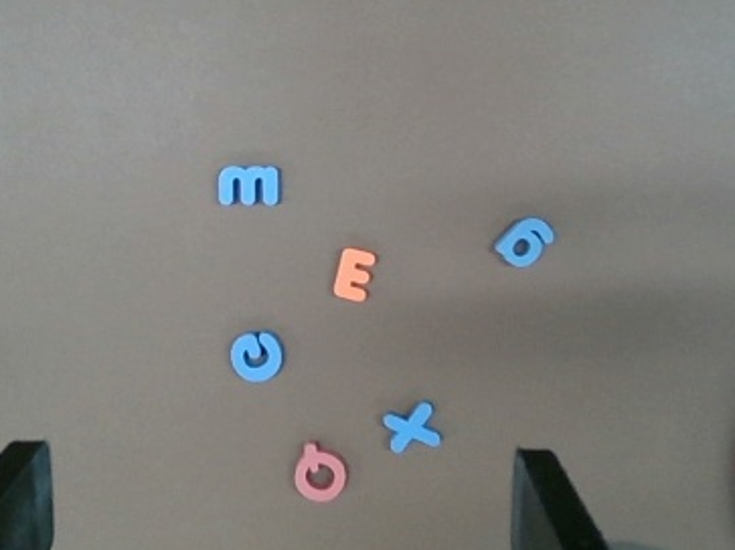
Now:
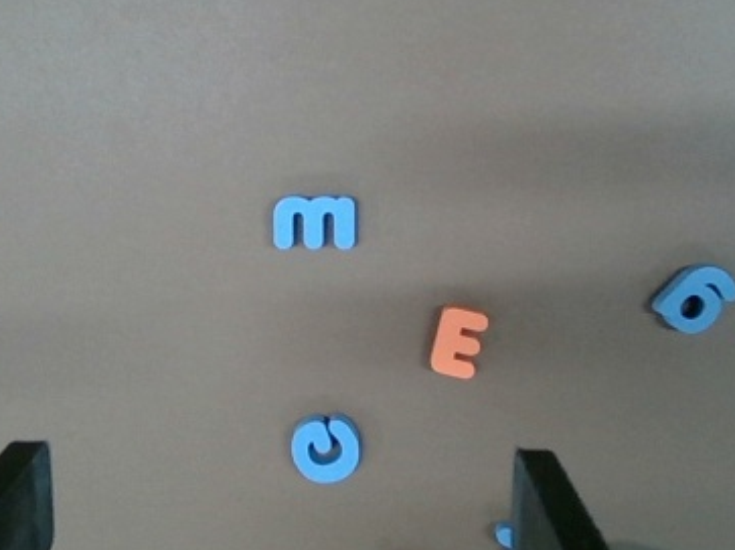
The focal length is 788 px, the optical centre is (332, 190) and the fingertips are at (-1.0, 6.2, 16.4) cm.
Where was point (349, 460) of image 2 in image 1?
[274, 363]
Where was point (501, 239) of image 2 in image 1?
[384, 198]
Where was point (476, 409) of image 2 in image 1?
[367, 324]
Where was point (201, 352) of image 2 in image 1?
[164, 284]
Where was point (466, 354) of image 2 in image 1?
[359, 283]
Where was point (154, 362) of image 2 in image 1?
[129, 293]
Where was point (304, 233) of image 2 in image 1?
[241, 193]
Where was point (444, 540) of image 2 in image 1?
[345, 425]
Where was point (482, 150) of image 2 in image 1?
[372, 133]
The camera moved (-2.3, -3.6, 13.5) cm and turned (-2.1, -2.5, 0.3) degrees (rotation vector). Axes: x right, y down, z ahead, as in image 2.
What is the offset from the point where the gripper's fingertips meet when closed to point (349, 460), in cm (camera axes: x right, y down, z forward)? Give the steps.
In image 1: (274, 363)
Lens distortion: small
With the camera's turn undone = (274, 363) rotated by (2.1, 2.5, -0.3) degrees = (310, 333)
Disparity in y = 333 − 460 = -127 px
Pixels from centre = 333 − 190 = 143 px
Depth = (focal length × move down − pixels from centre × move ahead) ÷ disparity = (788 × (-3.6) − 143 × 13.5) ÷ (-127) = (-2836.8 − 1930.5) ÷ (-127) = -4767.3 ÷ (-127) = 37.5 cm
Right of the camera = (x − centre x) × depth ÷ focal length = (349 − 332) × 37.5 ÷ 788 = 0.8 cm
Down from the camera = (y − centre y) × depth ÷ focal length = (460 − 190) × 37.5 ÷ 788 = 12.8 cm
Offset = (right, down, depth) − fingertips = (0.8, 12.8, 37.5) − (-1.0, 6.2, 16.4) = (1.8, 6.6, 21.1) cm
Between the fingers? no
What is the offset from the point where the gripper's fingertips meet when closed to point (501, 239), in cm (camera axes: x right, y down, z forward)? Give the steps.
In image 1: (384, 198)
Lens distortion: small
With the camera's turn undone = (384, 198) rotated by (2.1, 2.5, -0.3) degrees = (419, 169)
Disparity in x = 419 − 501 = -82 px
Pixels from centre = 419 − 332 = 87 px
Depth = (focal length × move right − pixels from centre × move ahead) ÷ disparity = (788 × (-2.3) − 87 × 13.5) ÷ (-82) = (-1812.4 − 1174.5) ÷ (-82) = -2986.9 ÷ (-82) = 36.4 cm
Right of the camera = (x − centre x) × depth ÷ focal length = (501 − 332) × 36.4 ÷ 788 = 7.8 cm
Down from the camera = (y − centre y) × depth ÷ focal length = (239 − 190) × 36.4 ÷ 788 = 2.3 cm
Offset = (right, down, depth) − fingertips = (7.8, 2.3, 36.4) − (-1.0, 6.2, 16.4) = (8.8, -3.9, 20.0) cm
Between the fingers? no
